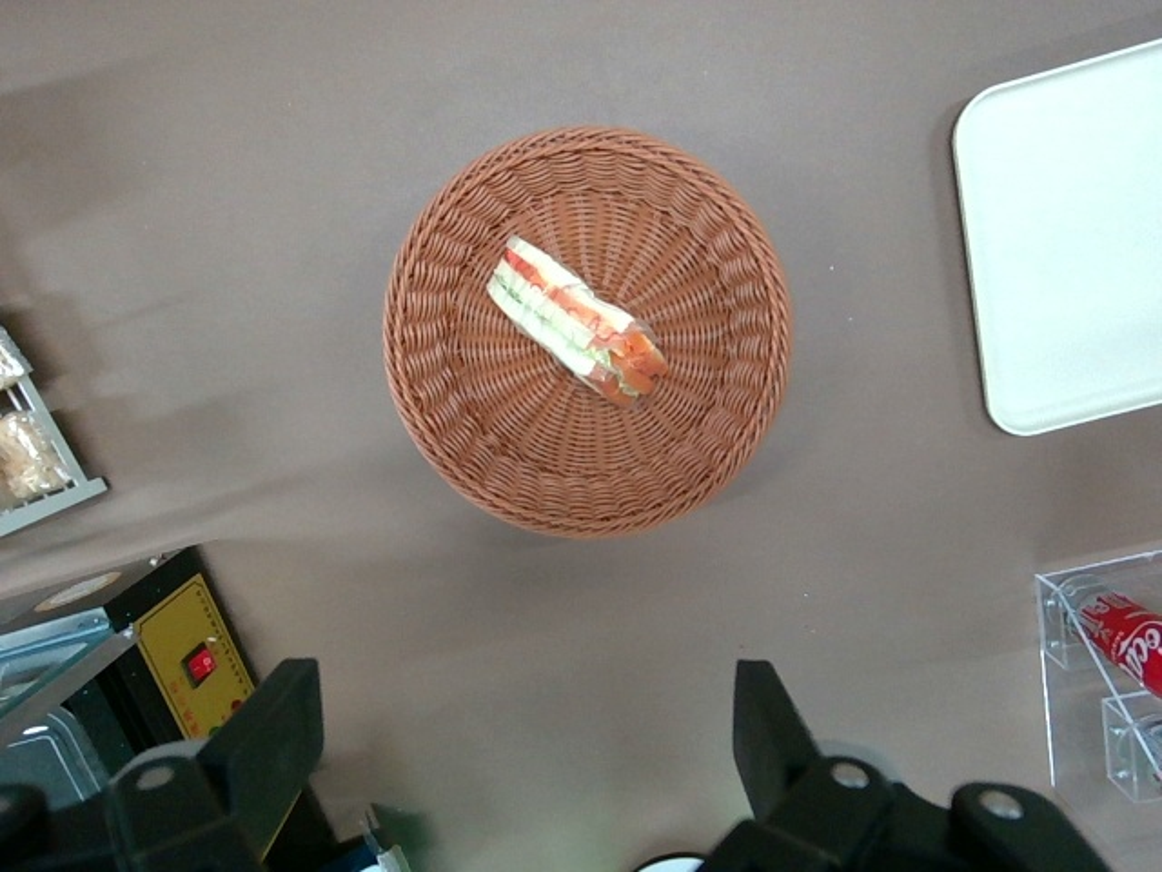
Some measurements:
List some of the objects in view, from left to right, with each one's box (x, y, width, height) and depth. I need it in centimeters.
- plastic wrapped bread: [0, 411, 71, 90], 55.7 cm
- gray rack: [0, 374, 107, 162], 54.9 cm
- plastic wrapped bread: [0, 329, 29, 60], 53.9 cm
- black yellow machine: [0, 549, 334, 321], 48.3 cm
- brown wicker basket: [383, 127, 407, 411], 52.6 cm
- plastic wrapped bread: [488, 236, 180, 171], 45.2 cm
- white tray: [953, 40, 209, 396], 52.0 cm
- clear acrylic holder: [1037, 550, 125, 322], 62.5 cm
- red soda can: [1060, 576, 102, 122], 52.9 cm

